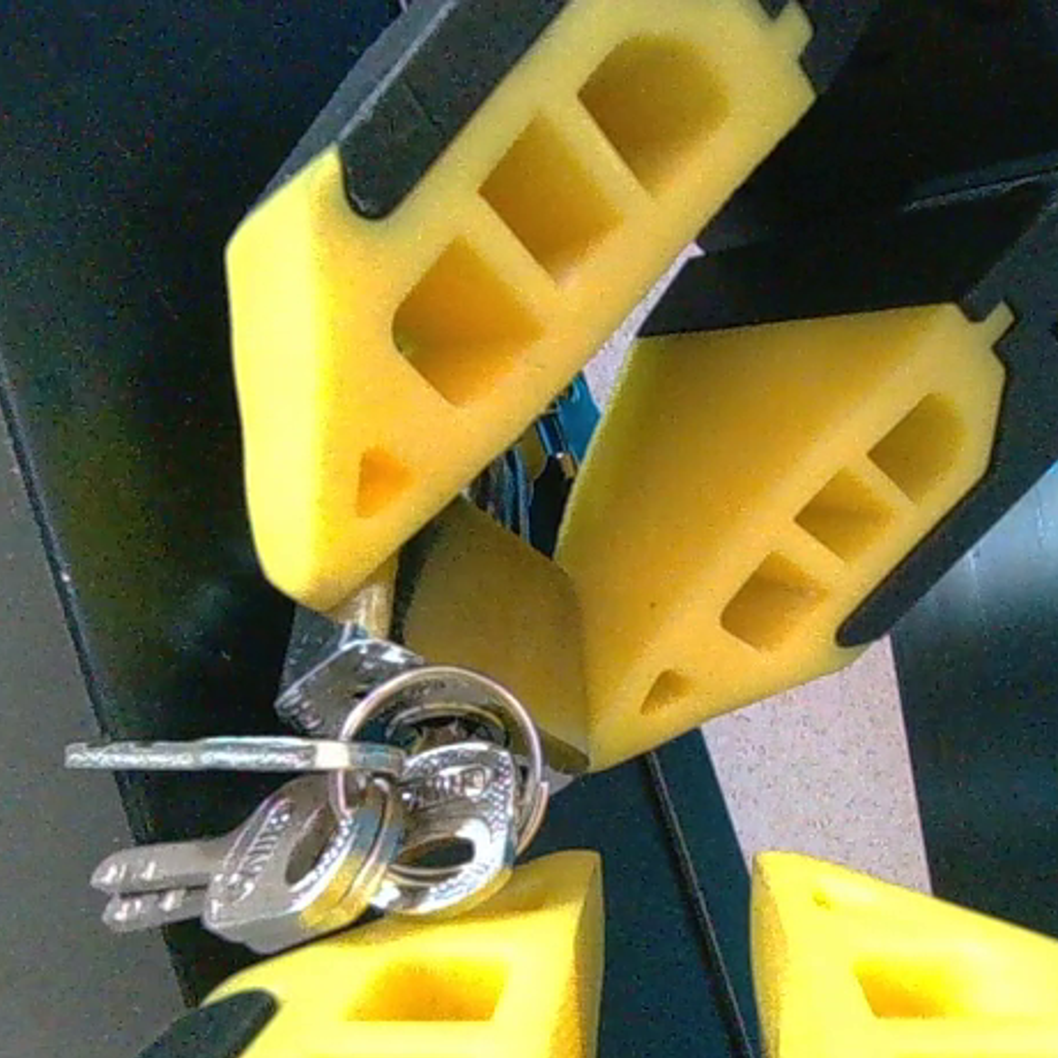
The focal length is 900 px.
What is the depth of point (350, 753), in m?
0.074
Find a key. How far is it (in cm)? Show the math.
Location: (458, 787)
Opposite edges: (434, 915), (477, 741)
Size in pixels = √((477 − 434)² + (915 − 741)²) = 179 px
Actual size ≈ 1.4 cm
Depth = focal length × actual size / size in pixels = 900 × 1.4 / 179 = 7.0 cm
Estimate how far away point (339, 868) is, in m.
0.071
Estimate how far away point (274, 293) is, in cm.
7.2
